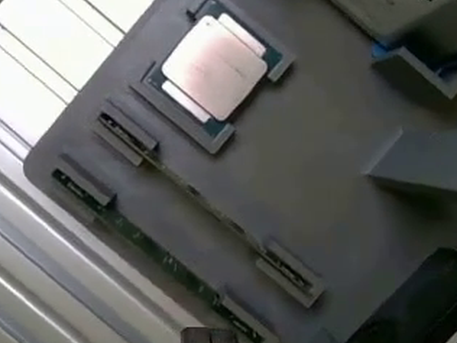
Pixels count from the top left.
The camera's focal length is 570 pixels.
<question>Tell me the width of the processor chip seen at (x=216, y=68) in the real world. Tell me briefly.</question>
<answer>Just about 1.7 inches.</answer>
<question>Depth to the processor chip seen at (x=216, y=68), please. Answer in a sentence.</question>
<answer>The depth is 11.2 inches.</answer>
